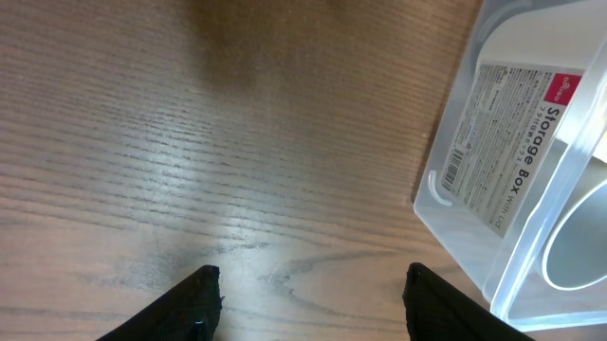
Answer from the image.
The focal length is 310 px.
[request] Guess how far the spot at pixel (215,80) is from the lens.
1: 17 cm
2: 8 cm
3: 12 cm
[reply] 1
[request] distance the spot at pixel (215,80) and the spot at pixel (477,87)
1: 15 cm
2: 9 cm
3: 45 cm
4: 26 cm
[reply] 1
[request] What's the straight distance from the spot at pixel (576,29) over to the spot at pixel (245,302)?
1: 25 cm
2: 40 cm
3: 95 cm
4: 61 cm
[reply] 1
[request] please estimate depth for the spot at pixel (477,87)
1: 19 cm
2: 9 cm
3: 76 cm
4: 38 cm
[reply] 1
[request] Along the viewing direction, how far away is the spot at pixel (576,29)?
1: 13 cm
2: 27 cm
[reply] 1
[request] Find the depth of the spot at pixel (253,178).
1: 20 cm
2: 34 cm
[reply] 1
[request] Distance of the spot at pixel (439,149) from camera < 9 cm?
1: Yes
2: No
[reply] 2
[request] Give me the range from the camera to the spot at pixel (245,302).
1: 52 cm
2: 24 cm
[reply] 2
